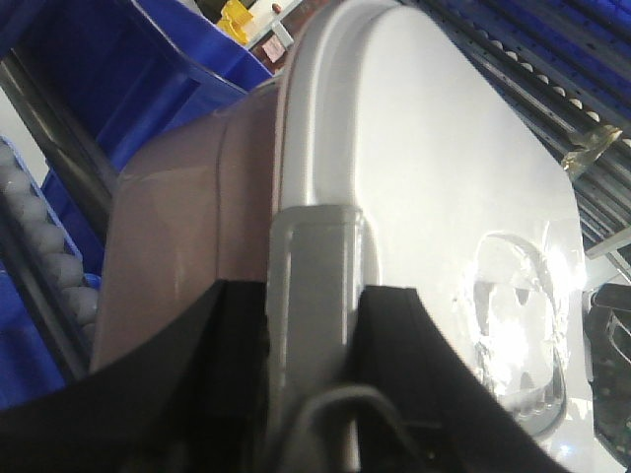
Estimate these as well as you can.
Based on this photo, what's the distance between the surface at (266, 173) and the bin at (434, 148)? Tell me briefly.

Roughly 62 mm.

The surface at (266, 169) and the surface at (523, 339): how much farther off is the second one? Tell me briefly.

Around 63 mm, I think.

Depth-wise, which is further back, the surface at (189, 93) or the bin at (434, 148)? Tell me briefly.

I think the surface at (189, 93).

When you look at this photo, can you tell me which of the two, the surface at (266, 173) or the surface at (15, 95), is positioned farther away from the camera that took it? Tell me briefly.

The surface at (15, 95), by depth.

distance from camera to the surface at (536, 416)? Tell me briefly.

About 210 mm from the camera.

